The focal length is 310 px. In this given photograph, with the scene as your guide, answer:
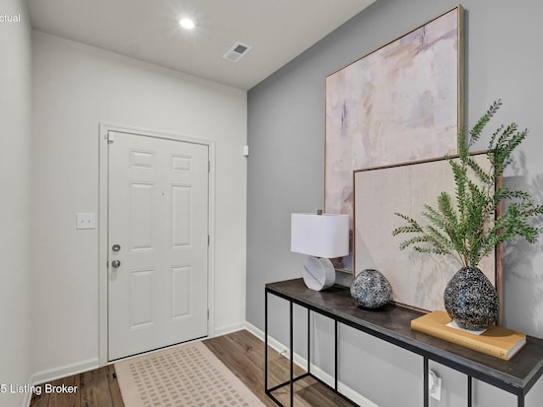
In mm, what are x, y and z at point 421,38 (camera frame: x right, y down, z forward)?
(788, -865, 1584)

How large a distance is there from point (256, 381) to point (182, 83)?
2623mm

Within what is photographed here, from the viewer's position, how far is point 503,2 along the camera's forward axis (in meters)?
1.31

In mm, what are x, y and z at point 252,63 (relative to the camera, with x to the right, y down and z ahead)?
(-161, -1226, 2717)

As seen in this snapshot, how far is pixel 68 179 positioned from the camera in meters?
2.44

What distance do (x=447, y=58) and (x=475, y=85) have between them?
0.63 ft

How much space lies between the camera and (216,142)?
10.2 ft

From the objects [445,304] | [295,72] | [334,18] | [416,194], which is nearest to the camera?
[445,304]

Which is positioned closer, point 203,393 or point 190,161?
point 203,393

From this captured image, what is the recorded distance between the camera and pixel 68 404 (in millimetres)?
2079

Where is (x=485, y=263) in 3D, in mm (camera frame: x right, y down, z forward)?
(930, 261, 1296)

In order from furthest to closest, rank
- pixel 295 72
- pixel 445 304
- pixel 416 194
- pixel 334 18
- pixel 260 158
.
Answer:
pixel 260 158
pixel 295 72
pixel 334 18
pixel 416 194
pixel 445 304

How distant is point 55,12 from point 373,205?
2422 mm

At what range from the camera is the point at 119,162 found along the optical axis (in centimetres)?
264

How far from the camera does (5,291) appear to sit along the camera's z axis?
1.44 meters

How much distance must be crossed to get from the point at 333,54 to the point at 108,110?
1850 mm

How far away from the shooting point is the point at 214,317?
3.08 metres

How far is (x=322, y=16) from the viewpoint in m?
2.04

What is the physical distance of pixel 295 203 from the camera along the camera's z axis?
2.57 metres

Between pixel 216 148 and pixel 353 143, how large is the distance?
1561mm

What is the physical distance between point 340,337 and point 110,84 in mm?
2666

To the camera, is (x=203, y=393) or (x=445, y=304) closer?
(x=445, y=304)

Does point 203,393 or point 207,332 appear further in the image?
point 207,332
